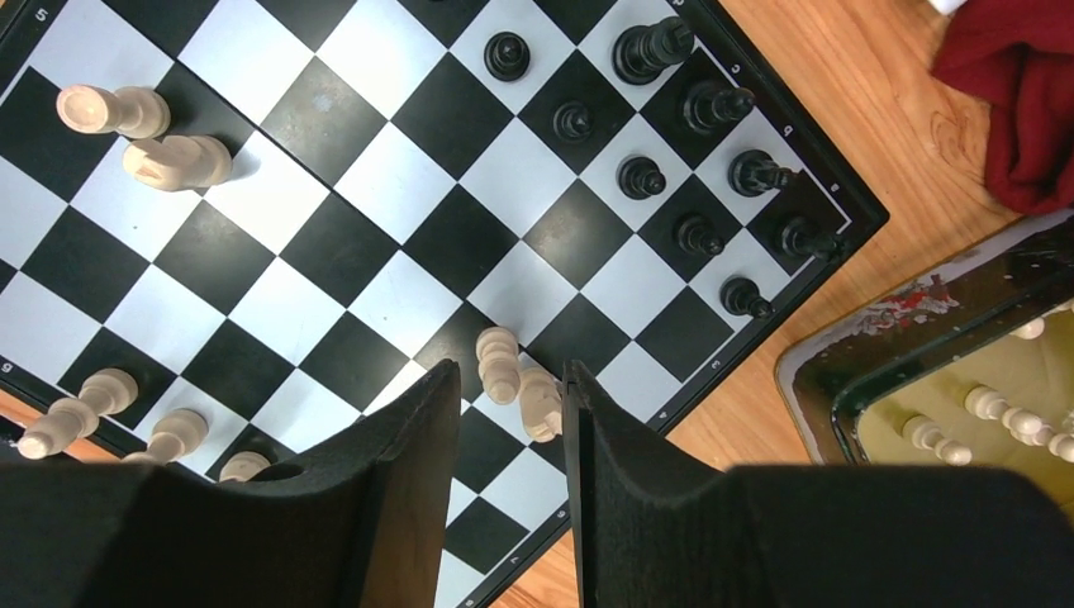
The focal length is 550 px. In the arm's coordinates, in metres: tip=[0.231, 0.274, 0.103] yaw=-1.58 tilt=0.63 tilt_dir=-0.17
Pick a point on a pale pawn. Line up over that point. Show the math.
Pale pawn: pixel (105, 398)
Where the gripper would land: (497, 308)
Offset right in the picture ≈ -0.142 m
Offset up in the picture ≈ -0.026 m
Picture right, in the arm's axes = (cos(yaw), sin(yaw)) = (cos(-1.58), sin(-1.58)) = (-0.009, -1.000)
Picture up, in the arm's axes = (-sin(yaw), cos(yaw)) = (1.000, -0.009)
Move = offset right × picture right + offset up × picture up = -0.142 × (-0.009, -1.000) + (-0.026) × (1.000, -0.009) = (-0.025, 0.142) m
New position = tip + move = (0.231, 0.274) + (-0.025, 0.142) = (0.206, 0.416) m
Distance to move = √((-0.025)² + 0.142²) = 0.144 m
Already lined up (within 0.02 m)? 0.144 ≥ 0.02, so no
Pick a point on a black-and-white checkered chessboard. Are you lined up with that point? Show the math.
Black-and-white checkered chessboard: pixel (408, 224)
Where the gripper would land: (497, 308)
Offset right in the picture ≈ -0.032 m
Offset up in the picture ≈ 0.034 m
Picture right, in the arm's axes = (cos(yaw), sin(yaw)) = (cos(-1.58), sin(-1.58)) = (-0.009, -1.000)
Picture up, in the arm's axes = (-sin(yaw), cos(yaw)) = (1.000, -0.009)
Move = offset right × picture right + offset up × picture up = -0.032 × (-0.009, -1.000) + 0.034 × (1.000, -0.009) = (0.034, 0.032) m
New position = tip + move = (0.231, 0.274) + (0.034, 0.032) = (0.265, 0.306) m
Distance to move = √(0.034² + 0.032²) = 0.047 m
Lined up (within 0.02 m)? 0.047 ≥ 0.02, so no
